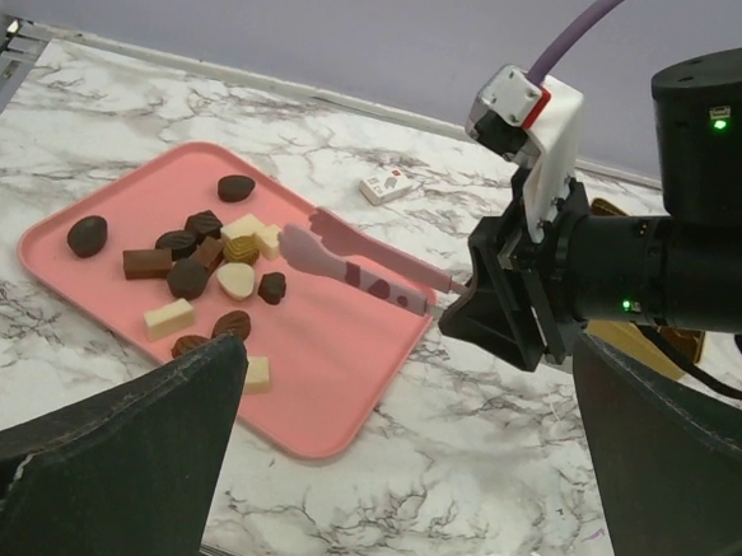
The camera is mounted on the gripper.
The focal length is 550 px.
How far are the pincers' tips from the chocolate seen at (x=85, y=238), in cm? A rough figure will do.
approximately 40 centimetres

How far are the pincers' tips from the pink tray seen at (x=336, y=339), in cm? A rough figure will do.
approximately 35 centimetres

